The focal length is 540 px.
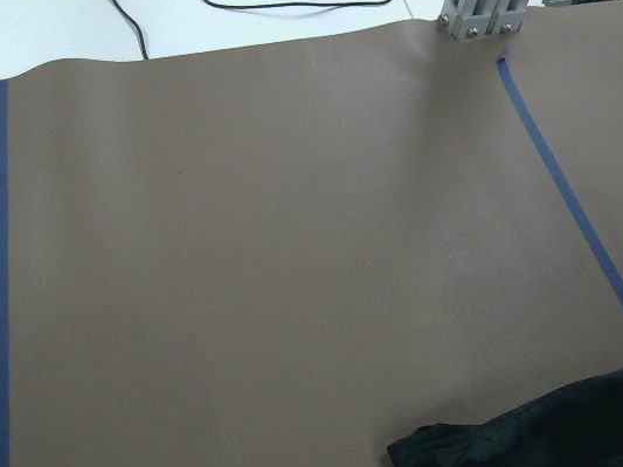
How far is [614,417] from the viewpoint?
315 millimetres

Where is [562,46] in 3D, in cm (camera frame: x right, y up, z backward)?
(22.4, 16.7, -47.9)

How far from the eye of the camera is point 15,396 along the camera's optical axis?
31.9 centimetres

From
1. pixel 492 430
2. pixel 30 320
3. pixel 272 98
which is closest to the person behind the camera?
pixel 492 430

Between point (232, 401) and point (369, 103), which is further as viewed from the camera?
point (369, 103)

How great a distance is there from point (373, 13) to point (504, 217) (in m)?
0.371

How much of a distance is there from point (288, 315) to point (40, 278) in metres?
0.161

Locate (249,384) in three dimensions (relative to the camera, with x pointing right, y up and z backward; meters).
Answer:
(-0.037, -0.091, -0.326)

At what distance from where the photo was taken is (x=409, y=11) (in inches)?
25.92

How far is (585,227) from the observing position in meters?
0.388

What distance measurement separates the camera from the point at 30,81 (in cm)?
43.4

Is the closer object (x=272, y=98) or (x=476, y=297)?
(x=476, y=297)

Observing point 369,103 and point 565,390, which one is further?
point 369,103

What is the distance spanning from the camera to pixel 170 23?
0.629m

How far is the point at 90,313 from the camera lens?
0.345 meters

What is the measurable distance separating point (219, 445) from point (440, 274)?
0.177 meters

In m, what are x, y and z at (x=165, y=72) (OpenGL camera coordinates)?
(-0.117, 0.129, -0.446)

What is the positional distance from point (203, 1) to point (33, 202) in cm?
37.1

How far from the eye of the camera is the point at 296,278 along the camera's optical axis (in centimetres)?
36.2

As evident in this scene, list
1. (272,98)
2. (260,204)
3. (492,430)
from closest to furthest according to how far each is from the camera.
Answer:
(492,430), (260,204), (272,98)

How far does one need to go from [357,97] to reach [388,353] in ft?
0.697

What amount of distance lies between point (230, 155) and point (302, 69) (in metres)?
0.104

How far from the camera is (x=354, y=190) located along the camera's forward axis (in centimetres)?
39.7
